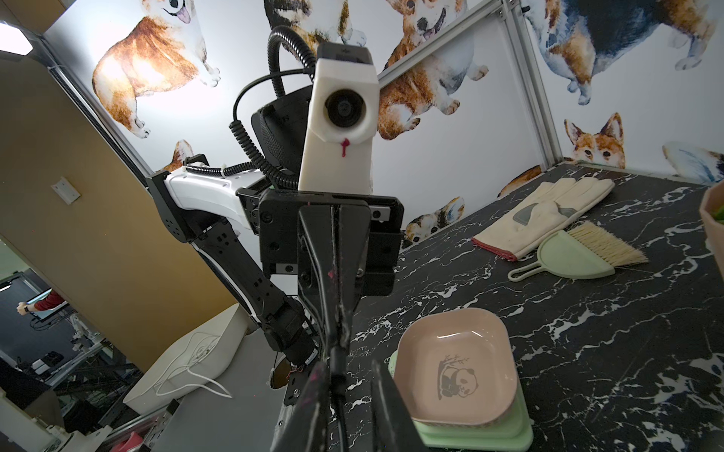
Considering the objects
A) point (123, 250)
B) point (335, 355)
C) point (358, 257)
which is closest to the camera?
point (335, 355)

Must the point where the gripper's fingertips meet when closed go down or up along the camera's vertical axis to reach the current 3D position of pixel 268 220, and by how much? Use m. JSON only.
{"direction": "up", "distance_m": 0.056}

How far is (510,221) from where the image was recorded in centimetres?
56.5

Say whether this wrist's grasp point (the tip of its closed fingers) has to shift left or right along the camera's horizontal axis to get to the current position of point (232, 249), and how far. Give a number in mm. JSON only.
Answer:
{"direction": "left", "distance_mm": 219}

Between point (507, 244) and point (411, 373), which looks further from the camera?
point (507, 244)

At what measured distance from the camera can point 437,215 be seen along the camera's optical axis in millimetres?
797

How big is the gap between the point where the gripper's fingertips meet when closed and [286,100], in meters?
0.18

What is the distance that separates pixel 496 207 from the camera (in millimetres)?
656

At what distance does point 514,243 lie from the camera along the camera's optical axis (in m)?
0.50

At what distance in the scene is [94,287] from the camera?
40.22 inches

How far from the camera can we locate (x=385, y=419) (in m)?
0.06

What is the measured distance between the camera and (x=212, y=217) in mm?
447

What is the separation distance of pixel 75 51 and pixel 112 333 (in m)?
1.01

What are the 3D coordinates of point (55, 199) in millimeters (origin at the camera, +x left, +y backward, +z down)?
(1057, -901, -101)

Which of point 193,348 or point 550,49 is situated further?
point 193,348

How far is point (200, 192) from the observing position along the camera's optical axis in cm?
33.3

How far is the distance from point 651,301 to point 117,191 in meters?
1.34

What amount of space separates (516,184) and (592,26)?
1.210ft

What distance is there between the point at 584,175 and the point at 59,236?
166.7 cm

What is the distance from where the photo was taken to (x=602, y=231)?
409mm

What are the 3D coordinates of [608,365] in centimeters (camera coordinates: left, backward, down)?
(-28.8, -28.2, 14.2)

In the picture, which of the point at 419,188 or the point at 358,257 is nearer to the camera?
the point at 358,257

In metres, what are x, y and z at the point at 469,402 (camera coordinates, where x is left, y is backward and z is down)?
(-0.137, -0.294, 0.188)

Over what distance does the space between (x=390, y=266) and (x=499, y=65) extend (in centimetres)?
72.2

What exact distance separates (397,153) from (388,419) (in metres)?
0.73

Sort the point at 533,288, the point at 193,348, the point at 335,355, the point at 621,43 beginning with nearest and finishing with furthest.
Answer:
the point at 335,355 → the point at 533,288 → the point at 621,43 → the point at 193,348

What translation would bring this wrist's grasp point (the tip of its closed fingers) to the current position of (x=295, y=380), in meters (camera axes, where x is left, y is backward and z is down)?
(0.116, -0.431, 0.244)
